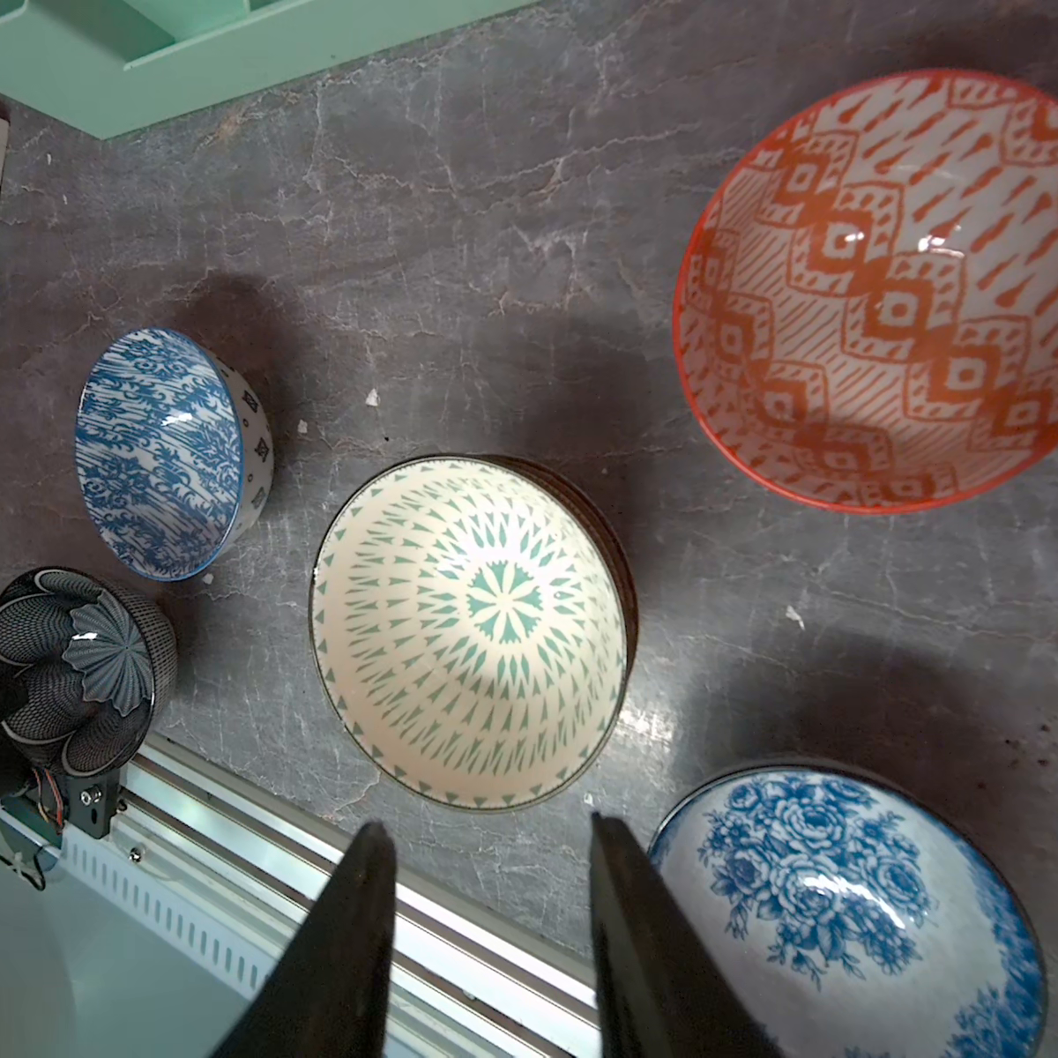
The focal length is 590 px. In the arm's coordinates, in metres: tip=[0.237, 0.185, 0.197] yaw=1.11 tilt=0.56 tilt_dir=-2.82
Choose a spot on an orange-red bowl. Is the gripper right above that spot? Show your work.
Orange-red bowl: pixel (913, 277)
Spot straight below the gripper: (614, 669)
Error right in the image ≈ 0.087 m
Error up in the image ≈ 0.120 m
Image right, in the arm's axes = (cos(yaw), sin(yaw)) = (cos(1.11), sin(1.11)) = (0.445, 0.896)
Image up, in the arm's axes = (-sin(yaw), cos(yaw)) = (-0.896, 0.445)
Move = error right · image right + error up · image up = 0.087 · (0.445, 0.896) + 0.120 · (-0.896, 0.445) = (-0.069, 0.131) m
Target = tip + move = (0.237, 0.185) + (-0.069, 0.131) = (0.168, 0.316) m
Length of the move = √((-0.069)² + 0.131²) = 0.148 m
Lined up (within 0.02 m)? 0.148 ≥ 0.02, so no
